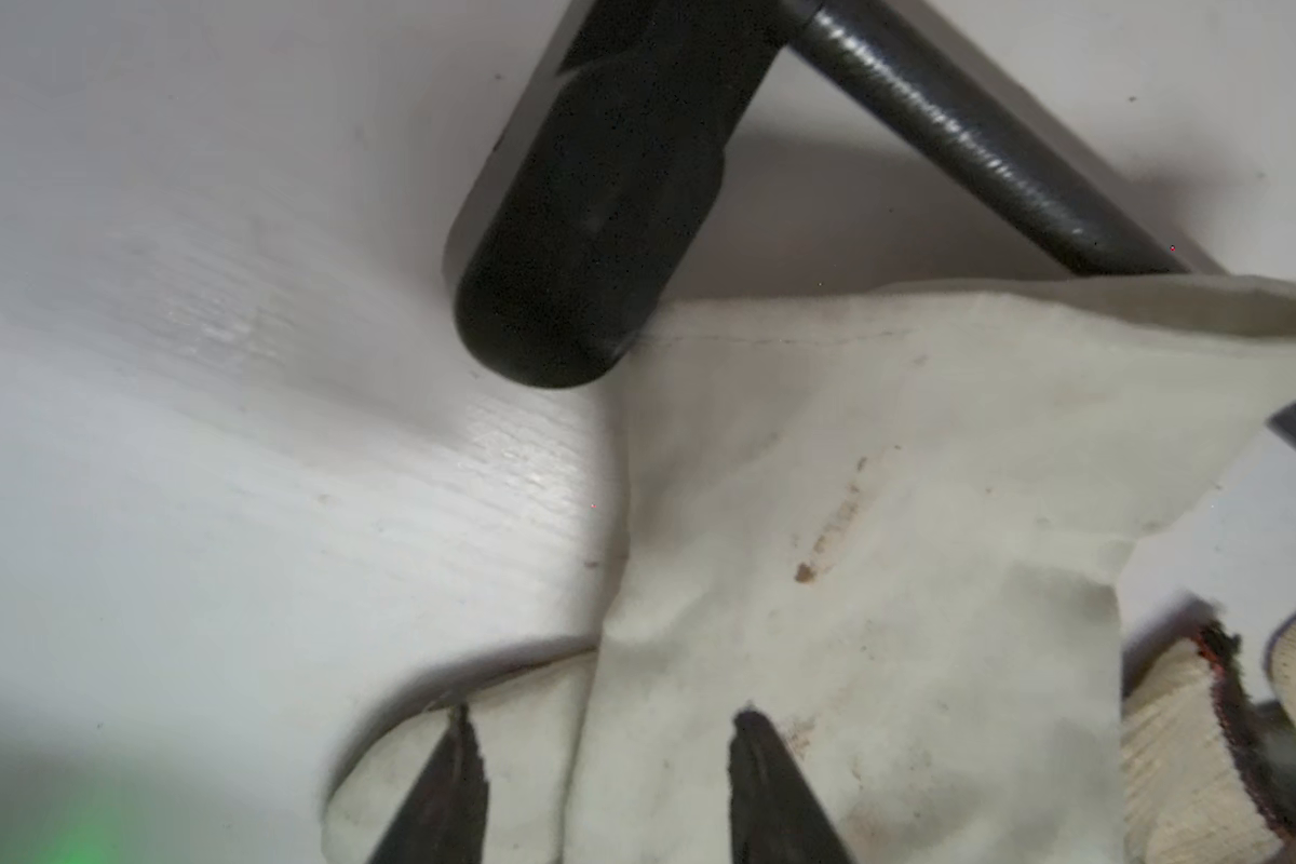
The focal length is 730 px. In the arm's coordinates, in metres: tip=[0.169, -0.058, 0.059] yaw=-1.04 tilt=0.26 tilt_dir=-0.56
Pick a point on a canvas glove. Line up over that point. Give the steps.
Canvas glove: at (856, 512)
Where the gripper would land: (541, 522)
Offset right in the image ≈ 0.055 m
Offset up in the image ≈ 0.006 m
Image right, in the arm's axes = (cos(yaw), sin(yaw)) = (cos(-1.04), sin(-1.04)) = (0.506, -0.862)
Image up, in the arm's axes = (-sin(yaw), cos(yaw)) = (0.862, 0.506)
Move = offset right × image right + offset up × image up = 0.055 × (0.506, -0.862) + 0.006 × (0.862, 0.506) = (0.033, -0.044) m
Target = tip + move = (0.169, -0.058) + (0.033, -0.044) = (0.202, -0.102) m
Length of the move = √(0.033² + (-0.044)²) = 0.055 m
Lined up to begin with (within 0.02 m)? 0.055 ≥ 0.02, so no
